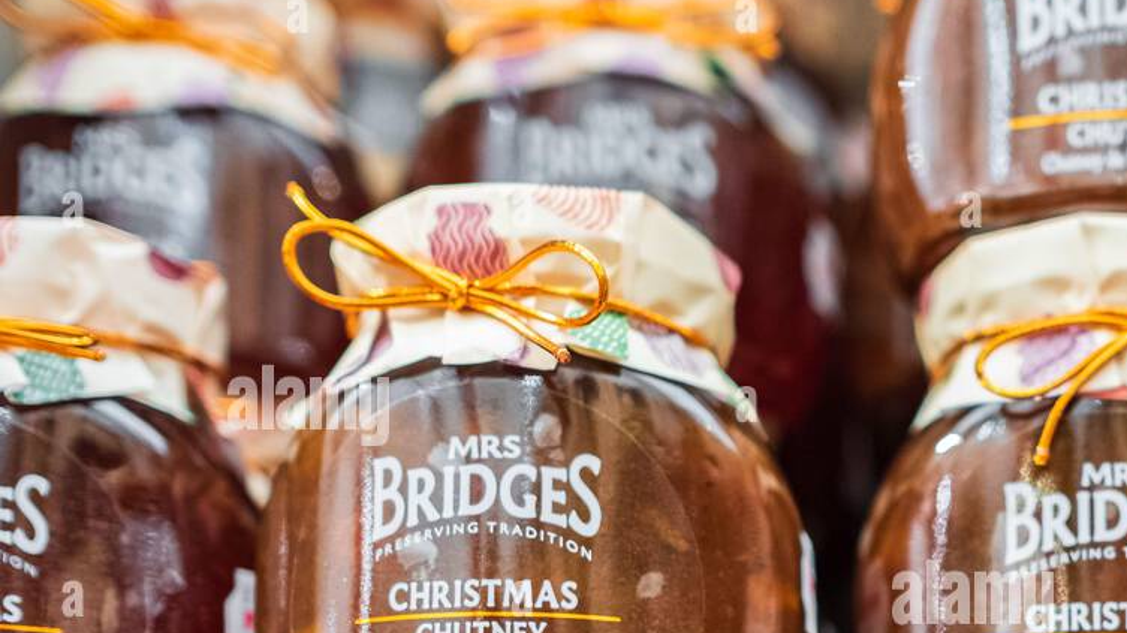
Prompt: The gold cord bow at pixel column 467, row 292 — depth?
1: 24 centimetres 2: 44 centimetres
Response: 2: 44 centimetres

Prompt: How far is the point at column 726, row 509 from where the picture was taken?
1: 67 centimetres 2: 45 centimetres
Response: 2: 45 centimetres

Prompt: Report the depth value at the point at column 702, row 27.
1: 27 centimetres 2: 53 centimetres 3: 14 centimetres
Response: 2: 53 centimetres

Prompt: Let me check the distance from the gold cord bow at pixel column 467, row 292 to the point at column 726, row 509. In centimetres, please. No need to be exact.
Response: 4 centimetres

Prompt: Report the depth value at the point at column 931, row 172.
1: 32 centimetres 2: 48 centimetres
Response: 2: 48 centimetres

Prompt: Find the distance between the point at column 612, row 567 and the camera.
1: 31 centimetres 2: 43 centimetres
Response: 2: 43 centimetres

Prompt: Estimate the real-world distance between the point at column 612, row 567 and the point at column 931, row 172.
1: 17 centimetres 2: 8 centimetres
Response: 2: 8 centimetres

